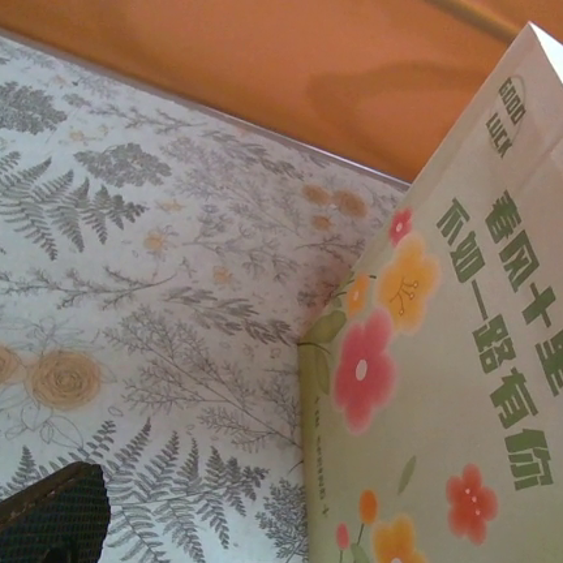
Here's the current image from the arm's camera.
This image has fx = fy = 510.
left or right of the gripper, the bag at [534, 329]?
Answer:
right
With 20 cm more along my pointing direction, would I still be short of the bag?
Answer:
no
